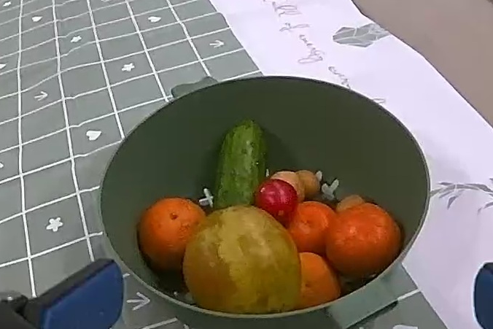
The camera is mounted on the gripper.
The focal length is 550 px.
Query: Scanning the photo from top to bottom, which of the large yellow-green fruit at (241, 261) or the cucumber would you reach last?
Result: the large yellow-green fruit
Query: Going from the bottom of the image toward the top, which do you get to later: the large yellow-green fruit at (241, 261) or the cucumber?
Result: the cucumber
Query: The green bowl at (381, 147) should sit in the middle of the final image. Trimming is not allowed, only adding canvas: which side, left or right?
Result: right
